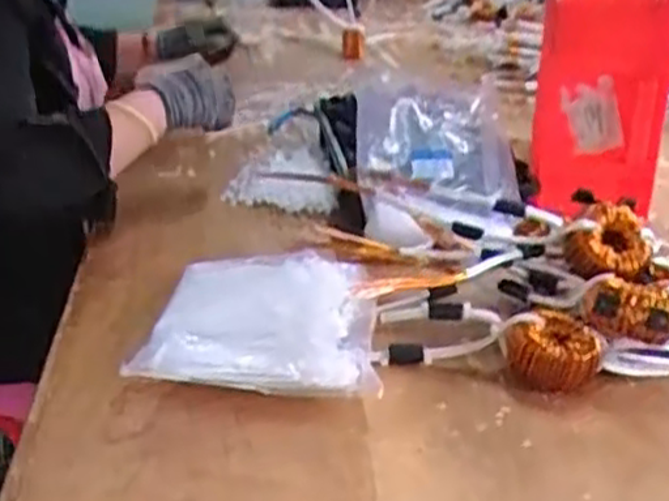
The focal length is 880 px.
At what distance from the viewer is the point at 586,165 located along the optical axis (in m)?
1.065

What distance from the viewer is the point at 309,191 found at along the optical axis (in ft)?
3.429

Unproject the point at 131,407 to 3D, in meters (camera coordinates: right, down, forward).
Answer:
(-0.164, 0.127, 0.712)

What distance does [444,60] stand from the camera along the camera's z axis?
1904mm

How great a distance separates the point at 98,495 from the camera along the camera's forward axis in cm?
61.9

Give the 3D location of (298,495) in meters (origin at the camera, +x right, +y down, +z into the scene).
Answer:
(-0.026, 0.175, 0.630)

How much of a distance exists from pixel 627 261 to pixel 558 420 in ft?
0.566

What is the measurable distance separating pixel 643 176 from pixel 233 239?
503mm

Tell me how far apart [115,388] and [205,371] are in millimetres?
75

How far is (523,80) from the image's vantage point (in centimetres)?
167.8

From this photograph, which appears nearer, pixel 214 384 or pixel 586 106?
pixel 214 384

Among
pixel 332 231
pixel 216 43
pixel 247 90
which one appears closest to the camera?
pixel 332 231

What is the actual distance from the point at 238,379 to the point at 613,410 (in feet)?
1.051

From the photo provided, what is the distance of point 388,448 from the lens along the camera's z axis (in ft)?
2.270

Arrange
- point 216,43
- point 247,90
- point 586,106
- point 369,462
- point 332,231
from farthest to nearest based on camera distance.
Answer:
point 247,90 → point 216,43 → point 586,106 → point 332,231 → point 369,462

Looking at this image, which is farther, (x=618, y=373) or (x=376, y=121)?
(x=376, y=121)

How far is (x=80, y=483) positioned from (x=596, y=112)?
70.9 centimetres

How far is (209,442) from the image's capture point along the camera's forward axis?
682 mm

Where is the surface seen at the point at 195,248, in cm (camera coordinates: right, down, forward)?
(-17.4, -0.2, 110.2)

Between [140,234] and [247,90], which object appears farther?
[247,90]

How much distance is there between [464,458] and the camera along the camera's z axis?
68.6 cm

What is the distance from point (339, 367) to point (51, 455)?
0.236 m

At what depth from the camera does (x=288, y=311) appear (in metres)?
0.784
